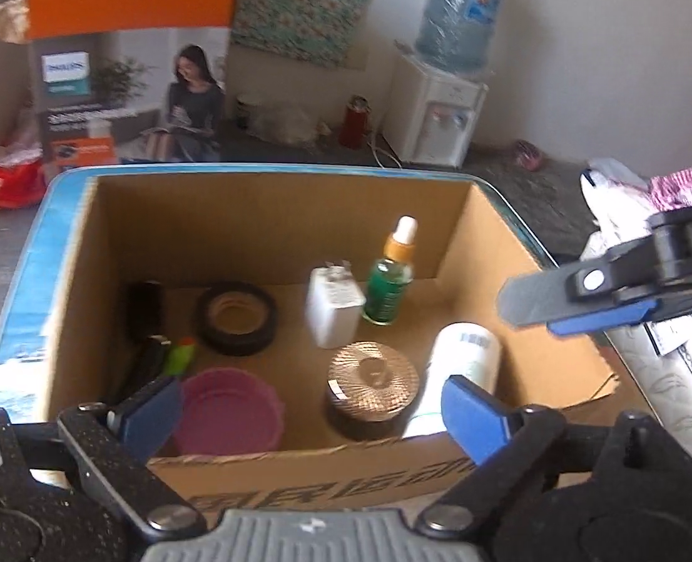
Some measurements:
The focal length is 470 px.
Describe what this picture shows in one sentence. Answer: A gripper with blue pads is held over an open box containing several small items, including a roll of tape, a charger, a dropper bottle and a round pink object, with a water dispenser in the background.
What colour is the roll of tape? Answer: Black
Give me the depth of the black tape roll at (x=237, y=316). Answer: 37.2 cm
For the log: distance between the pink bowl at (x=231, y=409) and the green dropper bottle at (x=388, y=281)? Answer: 15.9 cm
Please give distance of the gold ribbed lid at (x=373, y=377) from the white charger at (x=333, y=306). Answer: 6.6 cm
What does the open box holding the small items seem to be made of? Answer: Cardboard
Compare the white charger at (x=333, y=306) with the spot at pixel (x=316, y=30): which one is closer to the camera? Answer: the white charger at (x=333, y=306)
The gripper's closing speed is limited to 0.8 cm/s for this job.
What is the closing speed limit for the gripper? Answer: 0.8 cm/s
